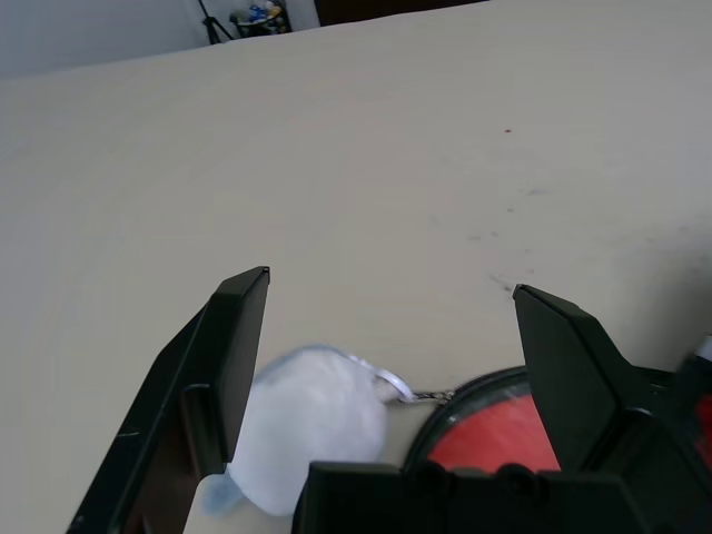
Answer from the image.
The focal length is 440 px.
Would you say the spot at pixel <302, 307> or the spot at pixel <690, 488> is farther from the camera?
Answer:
the spot at pixel <302, 307>
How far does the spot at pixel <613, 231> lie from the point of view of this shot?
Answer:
roughly 31.6 centimetres
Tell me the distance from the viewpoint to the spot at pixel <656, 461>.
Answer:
roughly 7.4 centimetres
